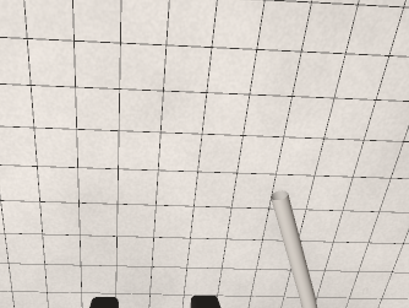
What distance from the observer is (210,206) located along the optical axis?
11.1cm

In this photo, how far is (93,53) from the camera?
0.093 metres

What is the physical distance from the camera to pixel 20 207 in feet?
0.340

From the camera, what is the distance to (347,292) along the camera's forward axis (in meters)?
0.129

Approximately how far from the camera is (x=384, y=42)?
10.1 centimetres

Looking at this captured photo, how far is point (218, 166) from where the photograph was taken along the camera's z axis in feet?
0.351
